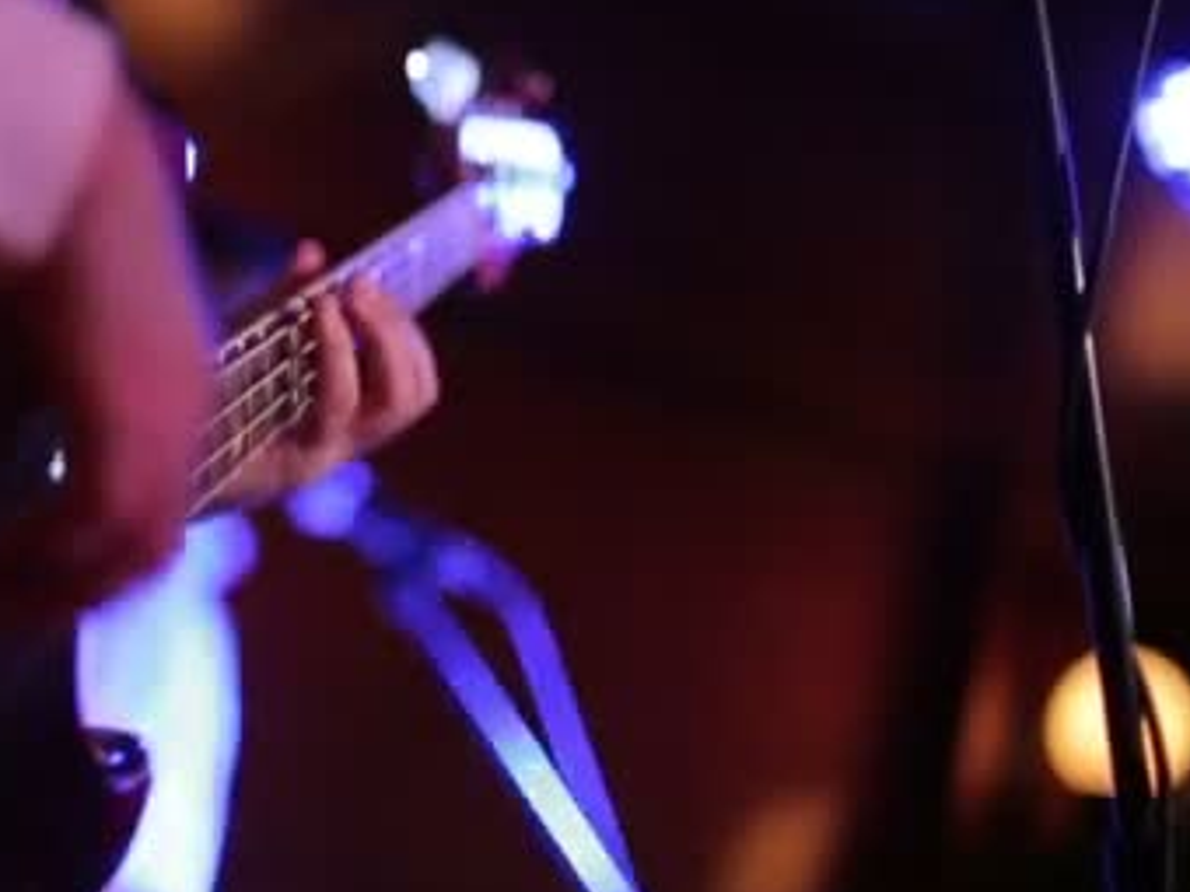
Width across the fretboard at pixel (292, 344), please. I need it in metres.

About 0.06 meters

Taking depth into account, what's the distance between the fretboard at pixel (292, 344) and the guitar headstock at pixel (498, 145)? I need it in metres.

About 0.64 meters

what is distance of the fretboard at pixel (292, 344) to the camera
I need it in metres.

About 2.51 meters

